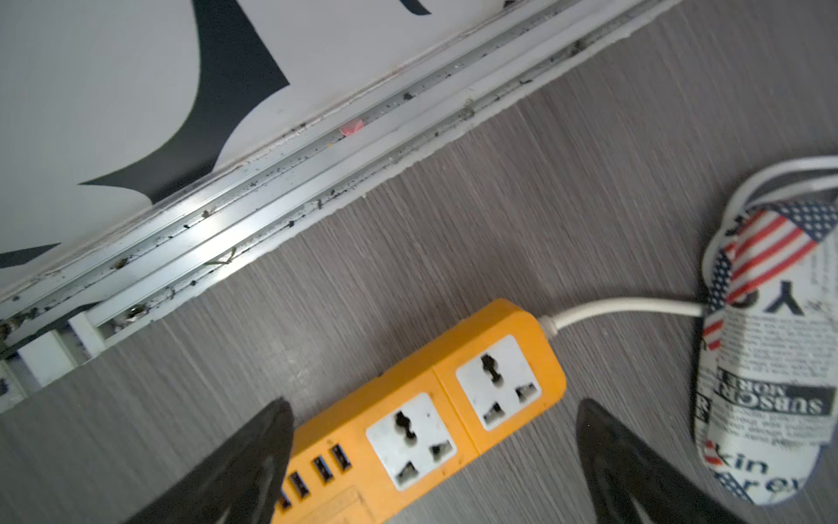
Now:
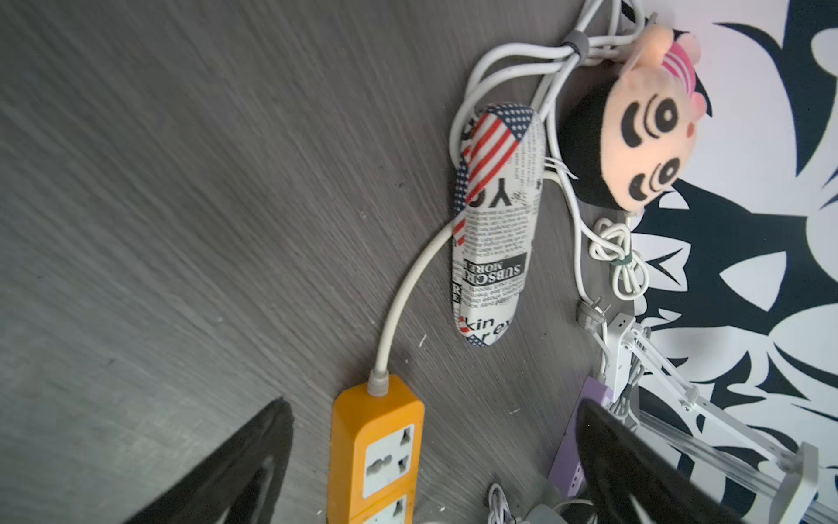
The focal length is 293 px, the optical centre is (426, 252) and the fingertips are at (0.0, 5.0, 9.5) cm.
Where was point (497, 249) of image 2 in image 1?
[778, 367]
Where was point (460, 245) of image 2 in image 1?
[712, 349]
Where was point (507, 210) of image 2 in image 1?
[796, 321]
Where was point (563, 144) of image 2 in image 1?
out of view
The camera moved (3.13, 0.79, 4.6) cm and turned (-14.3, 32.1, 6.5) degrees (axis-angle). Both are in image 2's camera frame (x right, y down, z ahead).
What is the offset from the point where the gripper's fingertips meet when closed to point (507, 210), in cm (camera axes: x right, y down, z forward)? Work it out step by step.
Match in image 1: (796, 321)
Lens distortion: small, but non-square pixels can throw off triangulation
Estimated depth: about 17.7 cm
Right of the camera = (x - centre x) * depth / focal length = (507 - 426) * 17.7 / 293 = 4.9 cm
Down from the camera = (y - centre y) * depth / focal length = (210 - 252) * 17.7 / 293 = -2.5 cm
Offset = (right, down, depth) - fingertips = (4.9, -2.5, 17.7) - (0.0, 5.0, 9.5) = (4.9, -7.5, 8.2) cm
Between the fingers? no
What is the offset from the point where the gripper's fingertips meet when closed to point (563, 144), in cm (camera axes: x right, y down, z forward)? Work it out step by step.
Match in image 1: out of view, so can't triangulate
Estimated depth: about 26.1 cm
Right of the camera: about 12.1 cm
Down from the camera: about -9.0 cm
Offset = (right, down, depth) - fingertips = (12.1, -9.0, 26.1) - (0.0, 5.0, 9.5) = (12.1, -14.0, 16.6) cm
Between the fingers? no
